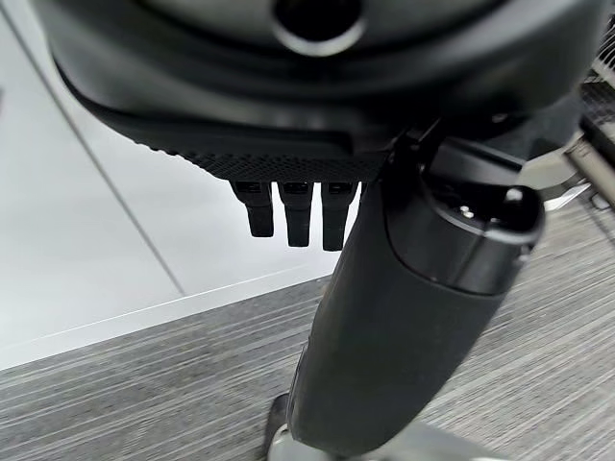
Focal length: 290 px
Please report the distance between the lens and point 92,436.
47.0 cm.

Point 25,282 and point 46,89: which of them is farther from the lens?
Point 25,282.

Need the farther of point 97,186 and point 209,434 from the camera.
Point 209,434.

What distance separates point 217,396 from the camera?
52.3 cm.

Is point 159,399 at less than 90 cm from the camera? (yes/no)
Yes.

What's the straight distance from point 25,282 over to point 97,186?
18.3 cm.

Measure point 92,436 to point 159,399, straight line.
10.8 cm.

